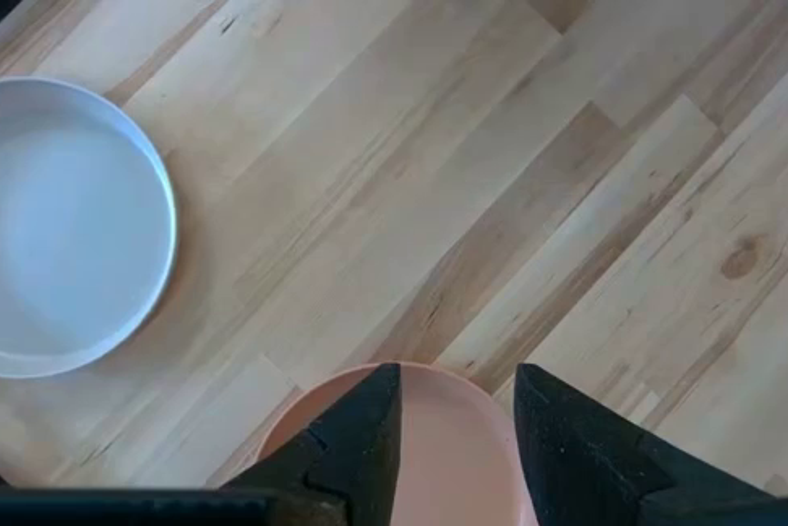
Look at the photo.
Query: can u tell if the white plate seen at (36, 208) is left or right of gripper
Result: left
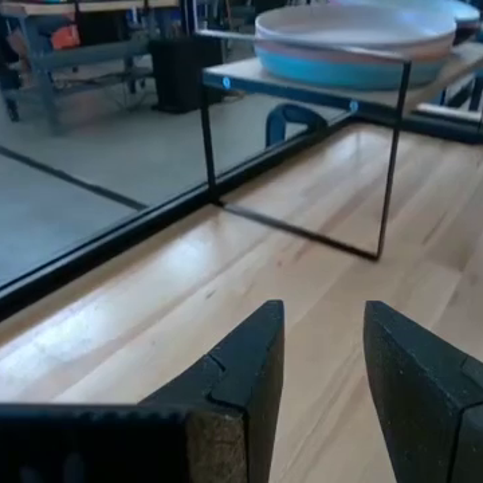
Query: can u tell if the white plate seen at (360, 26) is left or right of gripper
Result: right
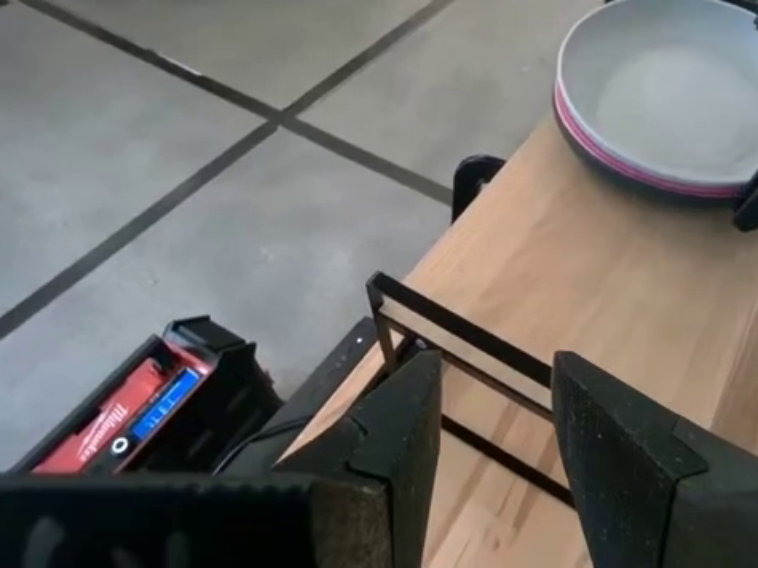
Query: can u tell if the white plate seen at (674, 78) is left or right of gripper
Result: right
